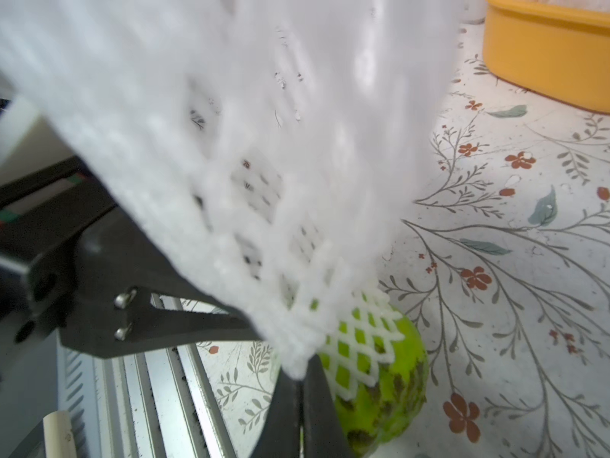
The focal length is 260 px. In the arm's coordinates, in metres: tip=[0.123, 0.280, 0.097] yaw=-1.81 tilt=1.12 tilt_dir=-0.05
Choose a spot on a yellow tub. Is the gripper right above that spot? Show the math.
Yellow tub: at (591, 59)
Spot straight below the gripper: (353, 391)
Gap right in the image: about 0.185 m
Gap up in the image: about 0.165 m
Image right, in the arm's axes = (cos(yaw), sin(yaw)) = (cos(-1.81), sin(-1.81)) = (-0.237, -0.972)
Image up, in the arm's axes = (-sin(yaw), cos(yaw)) = (0.972, -0.237)
Move = gap right * image right + gap up * image up = 0.185 * (-0.237, -0.972) + 0.165 * (0.972, -0.237) = (0.117, -0.219) m
Target = tip + move = (0.123, 0.280) + (0.117, -0.219) = (0.240, 0.061) m
Length of the move = sqrt(0.117^2 + (-0.219)^2) = 0.248 m
Lined up (within 0.02 m)? 0.248 >= 0.02, so no
